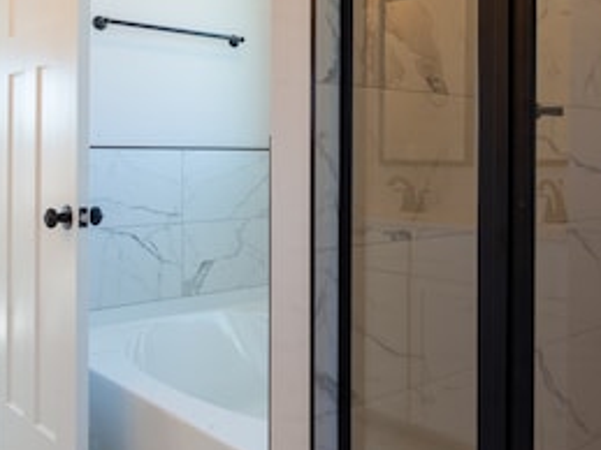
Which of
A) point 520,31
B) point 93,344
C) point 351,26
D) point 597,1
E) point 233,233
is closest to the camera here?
point 520,31

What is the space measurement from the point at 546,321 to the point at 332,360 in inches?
18.9

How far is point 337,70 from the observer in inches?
49.2

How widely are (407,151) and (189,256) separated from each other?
5.82 ft

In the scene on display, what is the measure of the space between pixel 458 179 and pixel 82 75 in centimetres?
118

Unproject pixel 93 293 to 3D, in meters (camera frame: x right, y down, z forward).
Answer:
(-0.74, 0.24, 2.61)

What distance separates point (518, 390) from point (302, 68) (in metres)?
0.66

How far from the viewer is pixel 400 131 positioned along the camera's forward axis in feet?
4.12

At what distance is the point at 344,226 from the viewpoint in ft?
4.16

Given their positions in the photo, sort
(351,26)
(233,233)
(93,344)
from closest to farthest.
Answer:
(351,26) → (93,344) → (233,233)

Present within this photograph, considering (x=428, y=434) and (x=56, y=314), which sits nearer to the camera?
(x=428, y=434)

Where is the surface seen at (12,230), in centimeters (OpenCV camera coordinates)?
(-92, 1, 233)

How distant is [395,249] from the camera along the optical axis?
1.28 meters

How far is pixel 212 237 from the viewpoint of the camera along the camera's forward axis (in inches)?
116

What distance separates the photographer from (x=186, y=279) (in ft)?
9.45

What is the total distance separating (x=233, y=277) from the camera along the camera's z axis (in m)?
3.03

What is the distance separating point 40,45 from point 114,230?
80 cm

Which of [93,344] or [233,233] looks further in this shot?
[233,233]

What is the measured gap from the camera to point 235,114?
3.02 meters

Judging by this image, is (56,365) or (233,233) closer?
(56,365)

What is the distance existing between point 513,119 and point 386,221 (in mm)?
335

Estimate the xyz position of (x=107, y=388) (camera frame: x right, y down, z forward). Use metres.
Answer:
(-0.57, 0.48, 2.19)

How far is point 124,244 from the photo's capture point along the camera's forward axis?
2.70 meters
